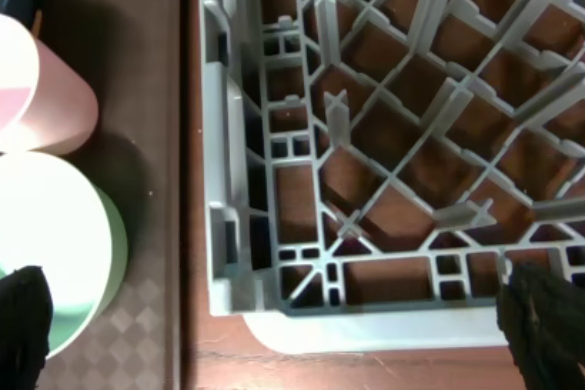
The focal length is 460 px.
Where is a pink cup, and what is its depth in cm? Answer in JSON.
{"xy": [36, 103], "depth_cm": 24.4}
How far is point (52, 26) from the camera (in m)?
0.35
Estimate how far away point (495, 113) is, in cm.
27.9
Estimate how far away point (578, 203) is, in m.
0.21
